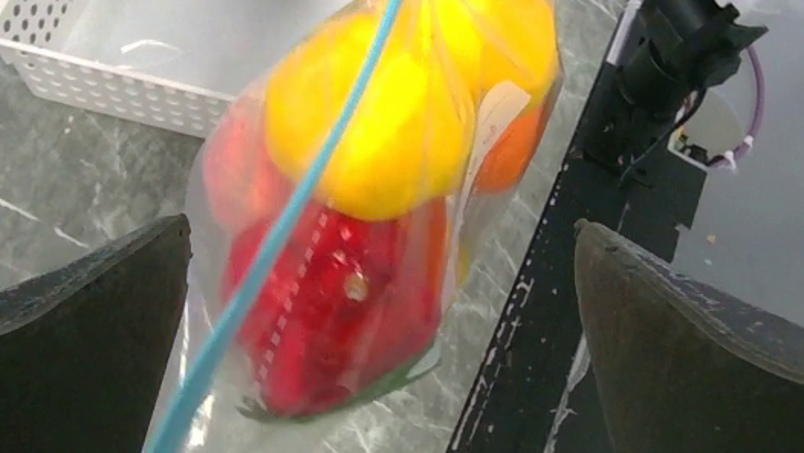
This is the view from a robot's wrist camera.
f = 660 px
In the approach direction, what's the distance between the fingertips and the yellow toy lemon at (398, 161) (centimetres)? Use a full sentence.
Moving straight along its axis, the tool tip reaches the level of the yellow toy lemon at (398, 161) after 4.7 centimetres.
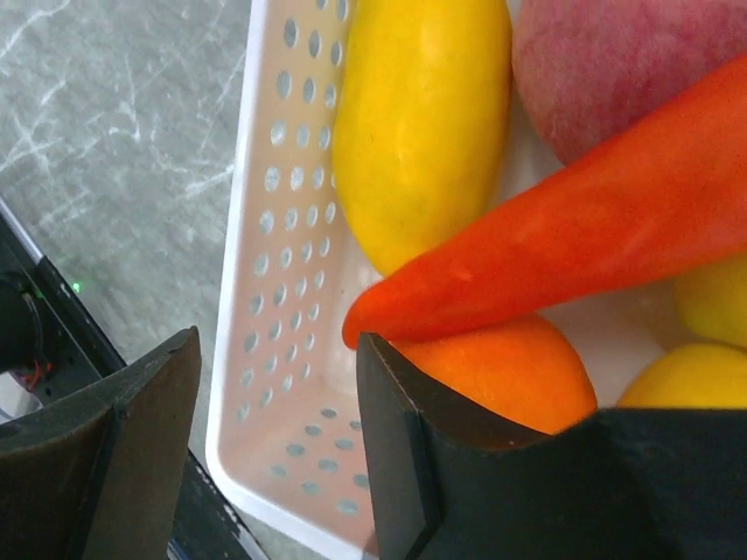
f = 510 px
In the approach direction, what's the distance between the fingertips and the white slotted basket at (284, 422) (centimetres)? Use a full sentence.
Moving straight along its axis, the tool tip reaches the level of the white slotted basket at (284, 422) after 1.1 centimetres.
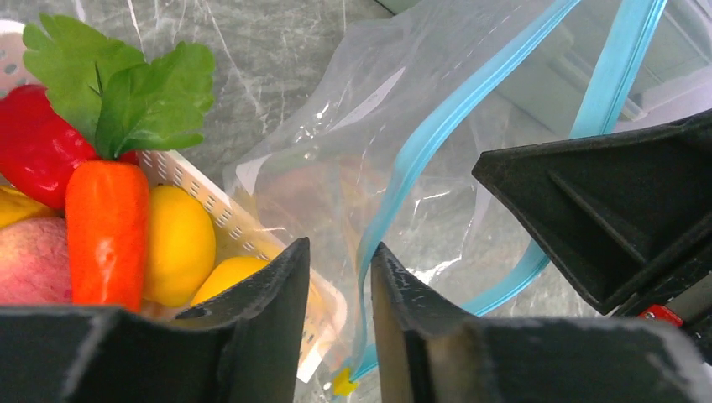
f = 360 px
In the approach direction, what's the distance between the fingertips and the white slotted basket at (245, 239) (centimetres)? Use a full sentence.
Moving straight along its axis, the tool tip reaches the level of the white slotted basket after 7.8 centimetres.
